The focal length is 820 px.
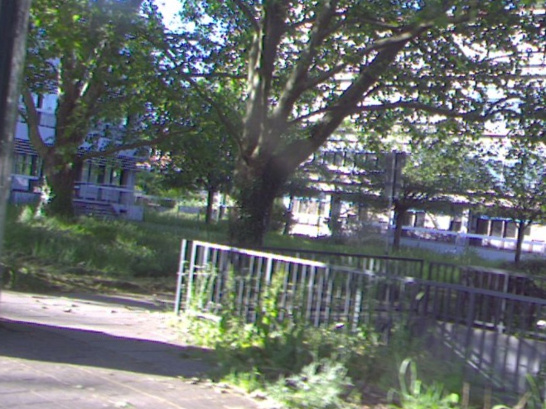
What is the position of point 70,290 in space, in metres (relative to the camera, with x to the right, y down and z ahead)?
(-2.61, 1.14, 11.90)

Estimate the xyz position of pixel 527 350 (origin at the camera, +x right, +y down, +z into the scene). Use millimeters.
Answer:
(3629, 2029, 11247)

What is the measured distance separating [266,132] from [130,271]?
18.8 ft

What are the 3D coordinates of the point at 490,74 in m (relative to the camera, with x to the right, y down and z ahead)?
(5.96, -3.45, 21.91)

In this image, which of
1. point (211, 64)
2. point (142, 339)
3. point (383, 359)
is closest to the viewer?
point (383, 359)

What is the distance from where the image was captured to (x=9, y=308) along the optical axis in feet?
32.0

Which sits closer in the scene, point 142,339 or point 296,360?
point 296,360

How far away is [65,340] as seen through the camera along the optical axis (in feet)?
25.5

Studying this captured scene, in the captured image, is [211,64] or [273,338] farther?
[211,64]

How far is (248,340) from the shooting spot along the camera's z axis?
8.62 m

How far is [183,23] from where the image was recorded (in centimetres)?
3661

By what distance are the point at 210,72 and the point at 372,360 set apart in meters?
23.9

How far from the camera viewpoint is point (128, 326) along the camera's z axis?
9.19m

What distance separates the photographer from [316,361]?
7008 millimetres

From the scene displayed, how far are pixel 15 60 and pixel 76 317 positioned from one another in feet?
9.71

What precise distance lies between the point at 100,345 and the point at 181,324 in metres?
2.16

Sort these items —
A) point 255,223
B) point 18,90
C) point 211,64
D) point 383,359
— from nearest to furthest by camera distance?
point 383,359 → point 18,90 → point 255,223 → point 211,64

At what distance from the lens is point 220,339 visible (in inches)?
324

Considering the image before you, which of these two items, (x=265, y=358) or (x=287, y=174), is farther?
(x=287, y=174)

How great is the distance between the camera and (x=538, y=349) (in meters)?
11.1

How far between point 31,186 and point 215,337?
144 feet

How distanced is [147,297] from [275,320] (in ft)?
15.5

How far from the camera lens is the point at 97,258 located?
57.5ft
